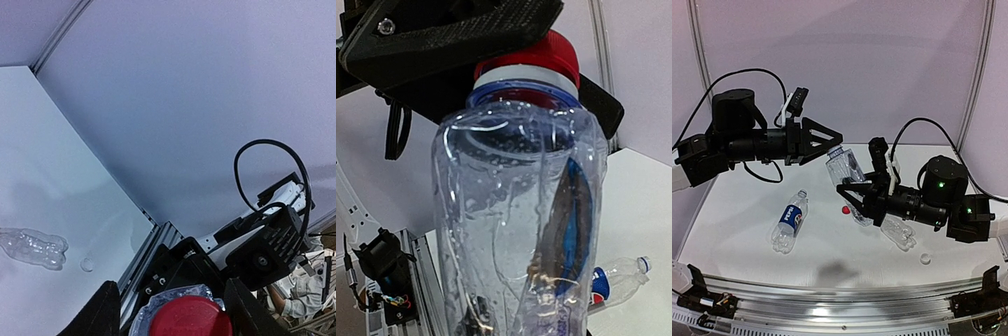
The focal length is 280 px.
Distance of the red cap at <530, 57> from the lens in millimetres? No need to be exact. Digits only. 77
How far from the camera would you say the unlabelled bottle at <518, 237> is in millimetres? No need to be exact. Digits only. 58
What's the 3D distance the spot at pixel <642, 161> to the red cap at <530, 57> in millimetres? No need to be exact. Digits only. 794
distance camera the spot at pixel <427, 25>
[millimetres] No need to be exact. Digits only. 93
